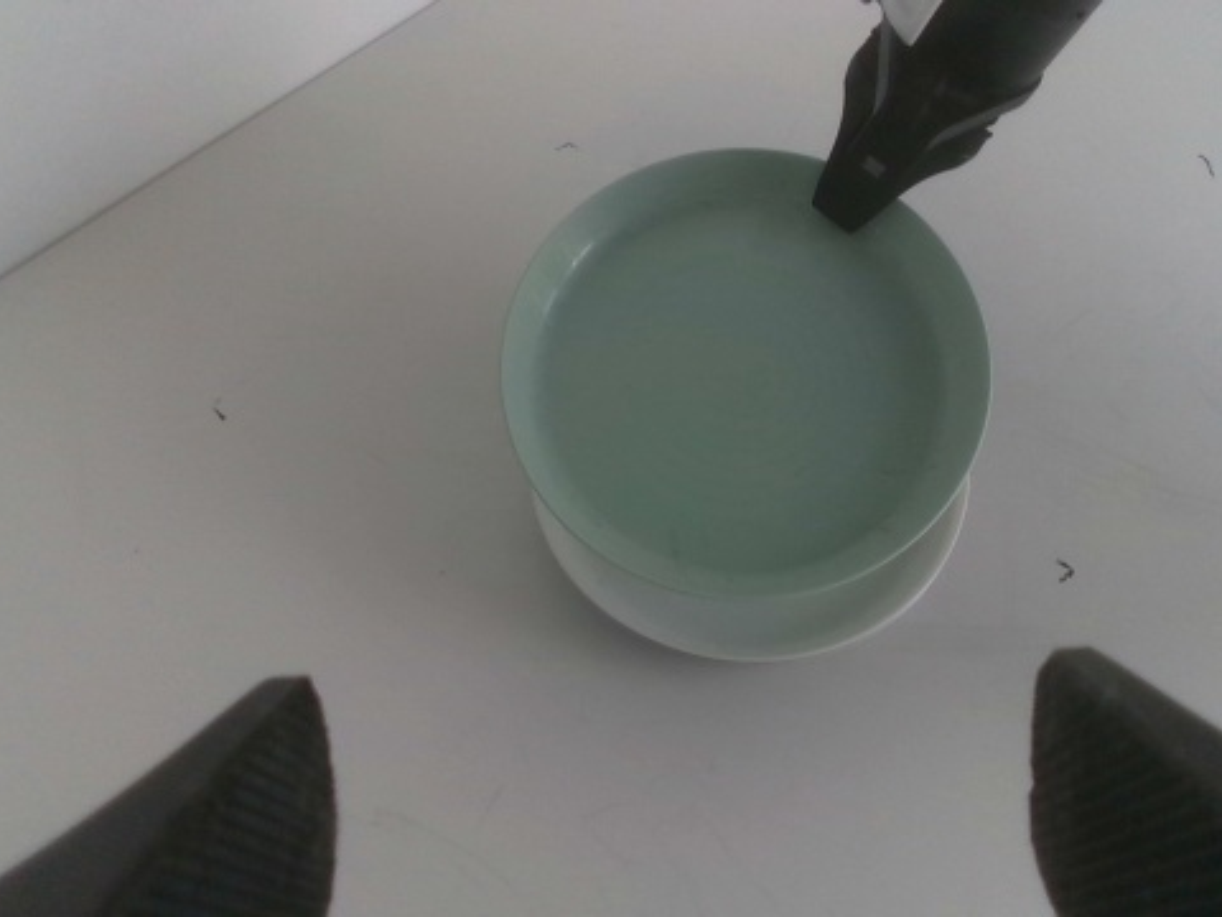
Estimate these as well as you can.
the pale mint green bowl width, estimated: 6.8 inches
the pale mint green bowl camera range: 17.5 inches
